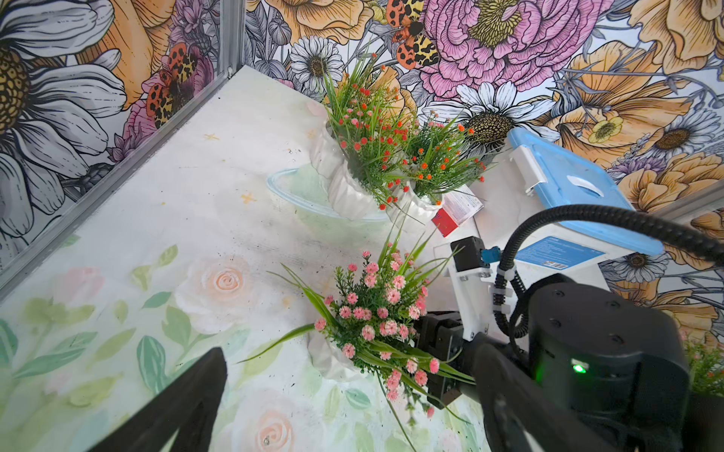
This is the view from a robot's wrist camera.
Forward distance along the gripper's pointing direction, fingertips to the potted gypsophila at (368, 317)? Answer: 11.1 cm
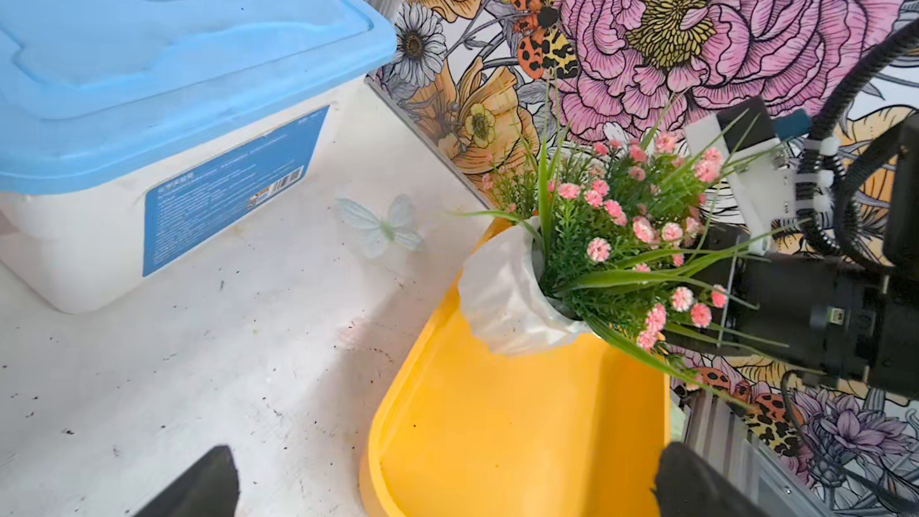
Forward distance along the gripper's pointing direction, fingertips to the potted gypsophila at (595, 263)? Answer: 13.6 cm
